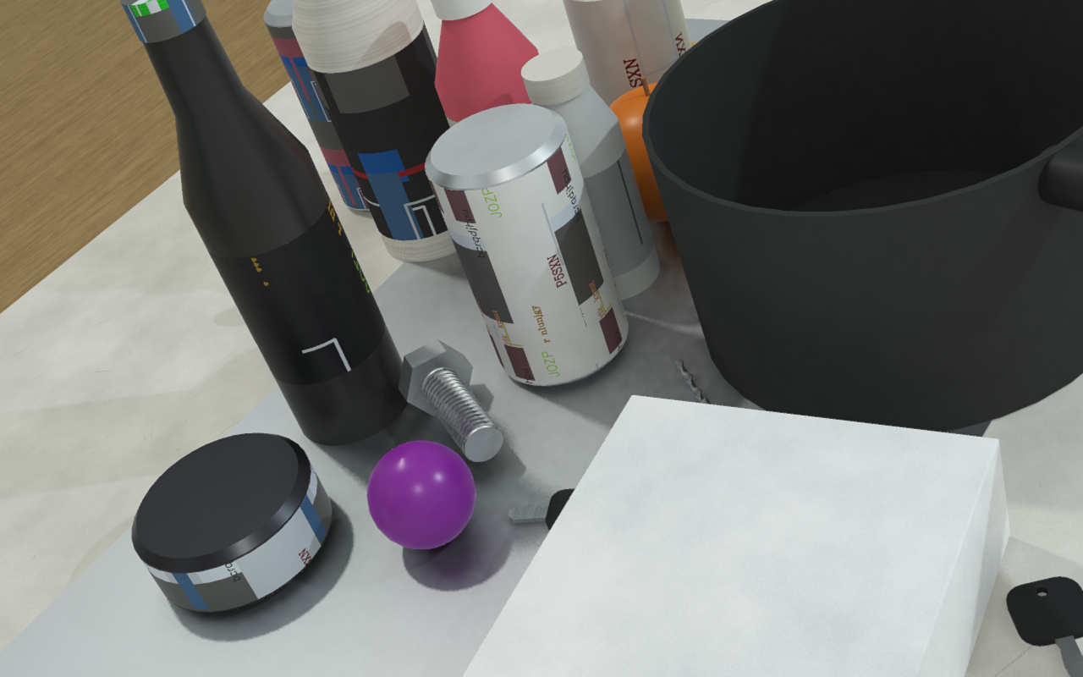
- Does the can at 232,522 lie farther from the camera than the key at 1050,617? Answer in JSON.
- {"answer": true}
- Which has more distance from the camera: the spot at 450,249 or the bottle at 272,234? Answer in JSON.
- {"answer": "spot at 450,249"}
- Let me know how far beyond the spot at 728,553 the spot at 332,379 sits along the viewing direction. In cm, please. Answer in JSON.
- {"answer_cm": 16.9}
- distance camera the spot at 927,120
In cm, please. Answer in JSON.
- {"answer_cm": 69.5}
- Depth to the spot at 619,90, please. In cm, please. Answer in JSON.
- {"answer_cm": 77.8}
